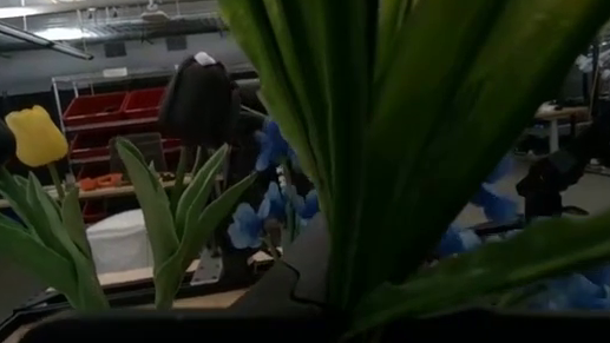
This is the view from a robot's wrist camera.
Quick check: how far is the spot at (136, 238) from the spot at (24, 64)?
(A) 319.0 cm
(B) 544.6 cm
(A)
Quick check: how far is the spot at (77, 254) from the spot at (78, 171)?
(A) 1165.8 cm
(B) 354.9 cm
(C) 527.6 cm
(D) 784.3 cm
(B)
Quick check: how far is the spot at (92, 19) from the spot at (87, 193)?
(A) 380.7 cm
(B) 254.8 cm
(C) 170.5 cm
(B)
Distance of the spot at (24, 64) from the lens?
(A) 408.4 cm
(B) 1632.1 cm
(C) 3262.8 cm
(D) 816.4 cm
(A)
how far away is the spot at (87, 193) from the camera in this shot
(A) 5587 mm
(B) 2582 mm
(B)
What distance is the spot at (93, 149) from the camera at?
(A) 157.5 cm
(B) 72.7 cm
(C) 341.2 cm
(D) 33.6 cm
(C)
